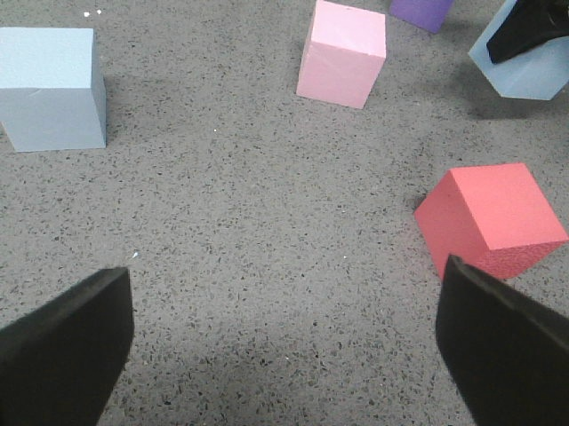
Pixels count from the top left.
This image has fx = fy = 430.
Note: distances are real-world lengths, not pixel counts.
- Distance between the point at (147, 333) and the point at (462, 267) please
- 21.4 cm.
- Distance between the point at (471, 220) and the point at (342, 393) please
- 13.3 cm.
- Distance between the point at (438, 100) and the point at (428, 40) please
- 9.3 cm.
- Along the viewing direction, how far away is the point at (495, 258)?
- 28.0 cm.
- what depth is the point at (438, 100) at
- 42.2 cm.
